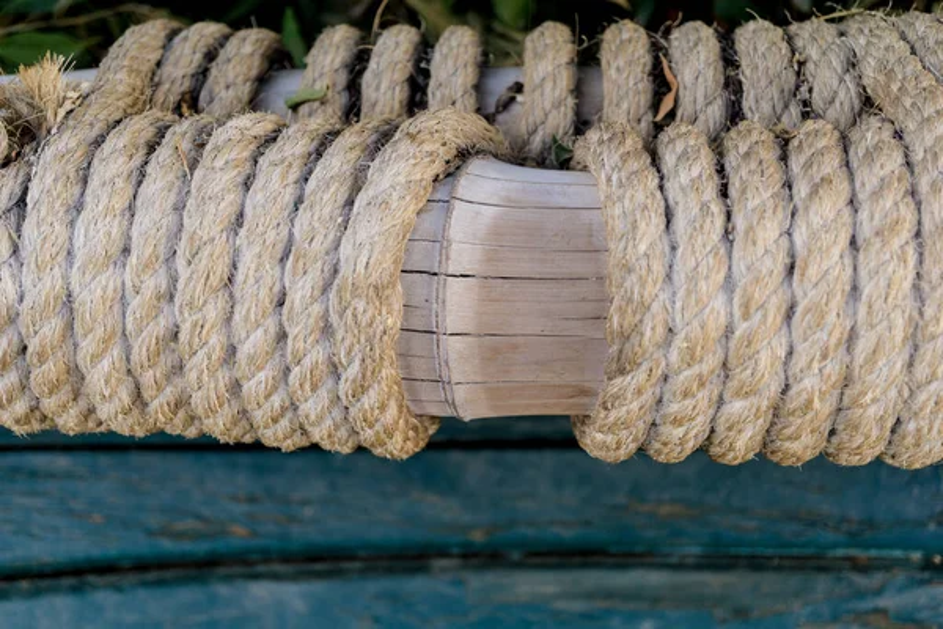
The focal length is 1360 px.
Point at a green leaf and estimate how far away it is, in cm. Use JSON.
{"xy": [293, 36], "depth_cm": 47.7}
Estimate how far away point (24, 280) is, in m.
0.364
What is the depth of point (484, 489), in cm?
46.9
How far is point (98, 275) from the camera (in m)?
0.361
